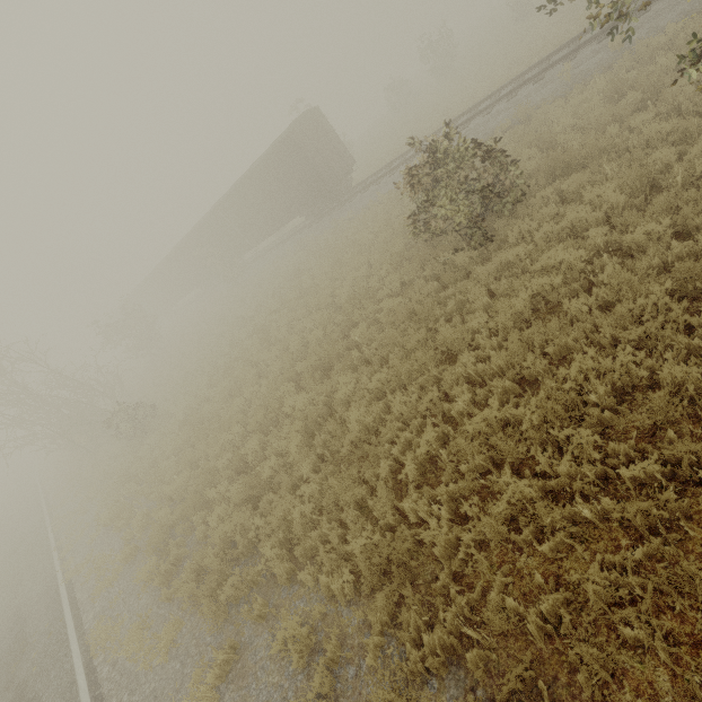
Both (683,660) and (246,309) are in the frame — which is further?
(246,309)

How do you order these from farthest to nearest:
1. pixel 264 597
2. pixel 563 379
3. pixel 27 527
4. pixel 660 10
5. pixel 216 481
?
pixel 27 527 > pixel 660 10 > pixel 216 481 > pixel 264 597 > pixel 563 379

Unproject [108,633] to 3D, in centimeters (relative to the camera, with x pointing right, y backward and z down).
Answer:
(-573, -850, 668)

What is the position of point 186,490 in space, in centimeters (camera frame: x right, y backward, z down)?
(-501, -1098, 423)

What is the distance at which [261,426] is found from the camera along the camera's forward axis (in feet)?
33.7

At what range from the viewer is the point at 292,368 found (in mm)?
11458

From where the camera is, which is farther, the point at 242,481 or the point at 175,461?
the point at 175,461

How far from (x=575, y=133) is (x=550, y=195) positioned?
3.91 meters

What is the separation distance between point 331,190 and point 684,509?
2062cm

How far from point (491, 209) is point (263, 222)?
1874 centimetres

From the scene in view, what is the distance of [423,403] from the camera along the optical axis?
6472mm

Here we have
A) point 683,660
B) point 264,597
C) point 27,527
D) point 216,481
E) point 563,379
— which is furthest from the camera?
point 27,527

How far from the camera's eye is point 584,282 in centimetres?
638

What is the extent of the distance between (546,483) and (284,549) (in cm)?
473

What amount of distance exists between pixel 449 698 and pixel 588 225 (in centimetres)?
785

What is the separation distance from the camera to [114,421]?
1703 centimetres

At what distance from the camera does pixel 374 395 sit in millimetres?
7894

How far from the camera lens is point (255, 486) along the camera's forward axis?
27.1 feet

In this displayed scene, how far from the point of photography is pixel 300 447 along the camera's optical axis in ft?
27.0

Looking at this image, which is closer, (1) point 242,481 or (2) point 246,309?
(1) point 242,481

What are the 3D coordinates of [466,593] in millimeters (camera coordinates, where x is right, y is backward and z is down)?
(1342, -4181, 2808)

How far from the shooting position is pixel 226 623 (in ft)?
20.9

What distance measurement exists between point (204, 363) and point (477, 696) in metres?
17.9
